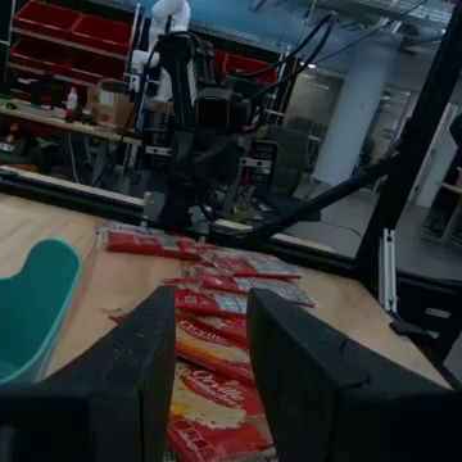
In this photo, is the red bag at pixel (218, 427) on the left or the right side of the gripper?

right

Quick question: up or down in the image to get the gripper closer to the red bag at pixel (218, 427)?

down

